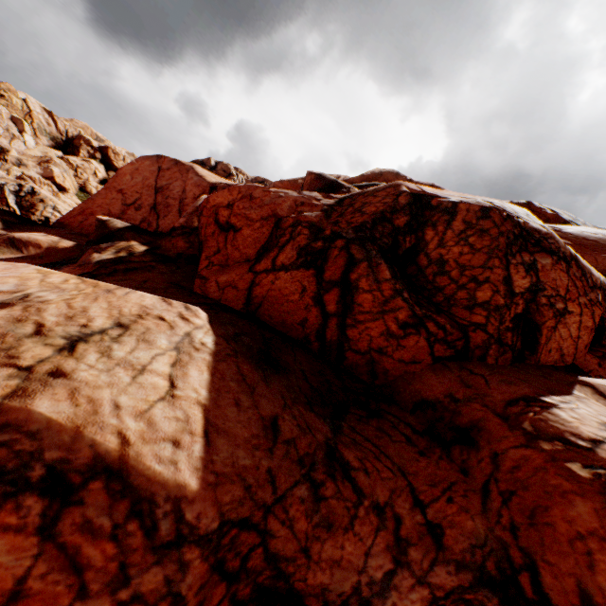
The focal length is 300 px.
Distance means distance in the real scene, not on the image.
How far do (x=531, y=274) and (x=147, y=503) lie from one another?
41.4 ft

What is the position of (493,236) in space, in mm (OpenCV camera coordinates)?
(6794, -2377, 10789)

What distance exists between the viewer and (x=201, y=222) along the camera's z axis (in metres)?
15.6

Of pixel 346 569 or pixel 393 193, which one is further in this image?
pixel 393 193

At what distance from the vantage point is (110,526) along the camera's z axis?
13.9 ft

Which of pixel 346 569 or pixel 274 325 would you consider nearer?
pixel 346 569

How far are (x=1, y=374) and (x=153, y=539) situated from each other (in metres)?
3.31

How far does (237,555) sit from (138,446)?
2474 millimetres

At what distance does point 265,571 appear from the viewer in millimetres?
5438

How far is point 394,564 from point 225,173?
85144 millimetres

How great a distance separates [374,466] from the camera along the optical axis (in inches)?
272

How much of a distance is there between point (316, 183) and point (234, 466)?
22706 millimetres

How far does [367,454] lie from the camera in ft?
23.4

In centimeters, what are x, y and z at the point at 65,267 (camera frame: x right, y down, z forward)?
(-1141, -171, 1458)

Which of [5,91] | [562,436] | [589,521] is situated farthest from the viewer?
[5,91]

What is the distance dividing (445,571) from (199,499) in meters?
5.59

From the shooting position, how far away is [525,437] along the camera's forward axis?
24.2 ft

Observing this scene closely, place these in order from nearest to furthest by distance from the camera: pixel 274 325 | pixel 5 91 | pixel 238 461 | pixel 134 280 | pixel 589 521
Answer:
1. pixel 238 461
2. pixel 589 521
3. pixel 274 325
4. pixel 134 280
5. pixel 5 91

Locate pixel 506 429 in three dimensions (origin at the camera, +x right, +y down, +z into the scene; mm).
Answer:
(5150, 3205, 7684)

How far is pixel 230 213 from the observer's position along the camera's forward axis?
562 inches

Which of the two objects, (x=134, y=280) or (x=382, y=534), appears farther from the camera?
(x=134, y=280)

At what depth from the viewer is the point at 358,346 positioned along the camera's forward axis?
10.8 meters

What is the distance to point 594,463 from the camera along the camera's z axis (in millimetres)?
6605
